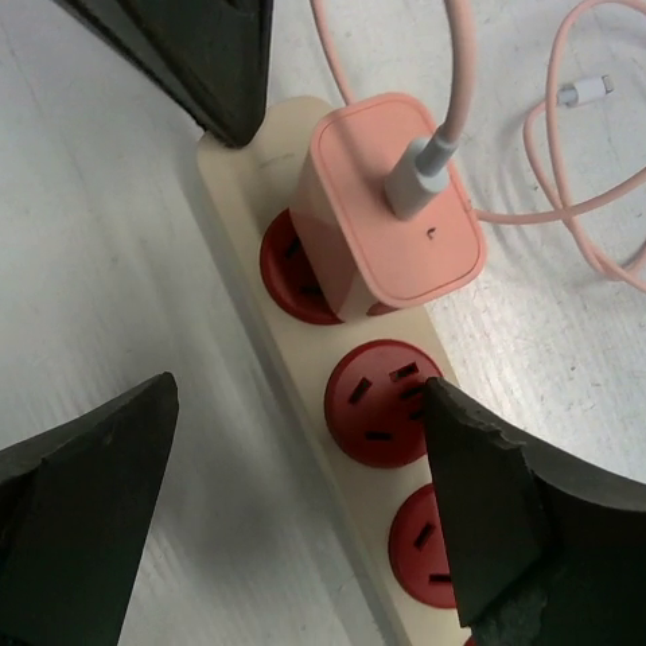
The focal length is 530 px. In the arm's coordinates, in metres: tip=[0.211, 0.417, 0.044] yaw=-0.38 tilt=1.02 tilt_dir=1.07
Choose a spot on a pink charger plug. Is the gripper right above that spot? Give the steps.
Pink charger plug: pixel (378, 263)
Going straight down, the gripper lands at: (298, 389)
Error right in the image: about 0.009 m
Error up in the image: about 0.024 m
Image right, in the arm's axes = (cos(yaw), sin(yaw)) = (cos(-0.38), sin(-0.38)) = (0.929, -0.371)
Image up, in the arm's axes = (-sin(yaw), cos(yaw)) = (0.371, 0.929)
Move = error right * image right + error up * image up = 0.009 * (0.929, -0.371) + 0.024 * (0.371, 0.929) = (0.017, 0.019) m
Target = tip + move = (0.211, 0.417) + (0.017, 0.019) = (0.228, 0.436) m
Length of the move = sqrt(0.017^2 + 0.019^2) = 0.025 m
Lined up (within 0.02 m)? 0.025 >= 0.02, so no
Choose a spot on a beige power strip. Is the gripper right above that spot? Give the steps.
Beige power strip: pixel (249, 182)
Going straight down, the gripper lands at: (298, 389)
Error right in the image: about -0.015 m
Error up in the image: about 0.057 m
Image right, in the arm's axes = (cos(yaw), sin(yaw)) = (cos(-0.38), sin(-0.38)) = (0.929, -0.371)
Image up, in the arm's axes = (-sin(yaw), cos(yaw)) = (0.371, 0.929)
Move = error right * image right + error up * image up = -0.015 * (0.929, -0.371) + 0.057 * (0.371, 0.929) = (0.007, 0.059) m
Target = tip + move = (0.211, 0.417) + (0.007, 0.059) = (0.218, 0.476) m
Length of the move = sqrt(0.007^2 + 0.059^2) = 0.059 m
Lined up (within 0.02 m)? 0.059 >= 0.02, so no
